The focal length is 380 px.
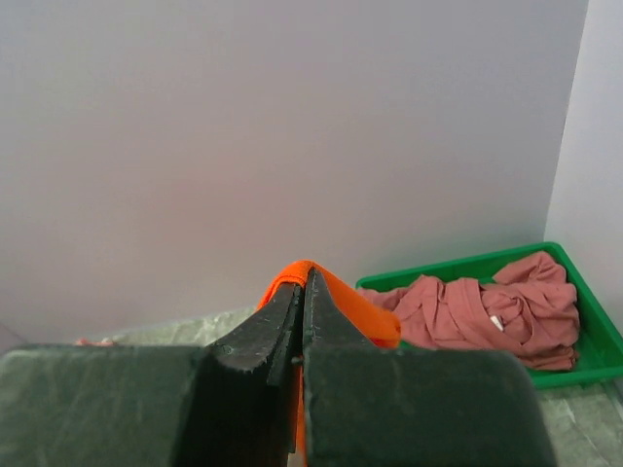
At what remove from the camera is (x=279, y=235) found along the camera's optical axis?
704 millimetres

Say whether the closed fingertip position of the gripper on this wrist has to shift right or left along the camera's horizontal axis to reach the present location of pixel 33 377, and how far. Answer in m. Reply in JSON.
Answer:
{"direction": "left", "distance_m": 0.019}

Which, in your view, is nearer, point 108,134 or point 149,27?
point 149,27

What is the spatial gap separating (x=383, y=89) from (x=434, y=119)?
0.299ft

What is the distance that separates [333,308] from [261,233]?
23.85 inches

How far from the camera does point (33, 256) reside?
72.3cm

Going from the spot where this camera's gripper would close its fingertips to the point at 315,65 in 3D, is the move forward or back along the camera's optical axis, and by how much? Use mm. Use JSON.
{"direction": "forward", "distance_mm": 345}

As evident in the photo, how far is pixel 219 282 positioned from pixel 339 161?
0.38 meters

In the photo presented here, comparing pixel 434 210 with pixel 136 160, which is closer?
pixel 136 160

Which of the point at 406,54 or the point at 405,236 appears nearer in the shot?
the point at 406,54

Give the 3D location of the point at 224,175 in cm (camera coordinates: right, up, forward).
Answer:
(-15.1, 8.9, 60.9)

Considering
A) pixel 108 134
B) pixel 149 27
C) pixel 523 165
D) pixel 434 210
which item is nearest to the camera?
pixel 149 27

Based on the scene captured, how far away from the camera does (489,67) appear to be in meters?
0.50

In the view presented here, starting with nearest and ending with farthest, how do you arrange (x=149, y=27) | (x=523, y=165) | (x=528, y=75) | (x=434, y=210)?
1. (x=149, y=27)
2. (x=528, y=75)
3. (x=523, y=165)
4. (x=434, y=210)

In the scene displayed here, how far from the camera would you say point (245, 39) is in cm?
46.9

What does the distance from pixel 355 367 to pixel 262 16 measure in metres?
0.50

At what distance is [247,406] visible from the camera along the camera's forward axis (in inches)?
2.00

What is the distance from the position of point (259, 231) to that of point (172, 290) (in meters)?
0.26

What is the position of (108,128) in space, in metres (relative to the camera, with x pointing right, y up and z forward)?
(-0.303, 0.148, 0.546)

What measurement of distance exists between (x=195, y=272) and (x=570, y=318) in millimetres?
668

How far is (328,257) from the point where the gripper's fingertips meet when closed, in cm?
60.1

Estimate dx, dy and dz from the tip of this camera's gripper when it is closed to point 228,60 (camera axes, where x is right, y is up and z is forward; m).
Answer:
(-0.111, 0.237, 0.337)

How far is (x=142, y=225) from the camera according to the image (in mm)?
676

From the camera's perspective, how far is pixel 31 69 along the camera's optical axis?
0.49 metres

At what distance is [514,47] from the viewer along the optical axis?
0.48 metres

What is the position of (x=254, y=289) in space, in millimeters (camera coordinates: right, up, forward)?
(-137, -122, 808)

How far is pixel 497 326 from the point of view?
607 mm
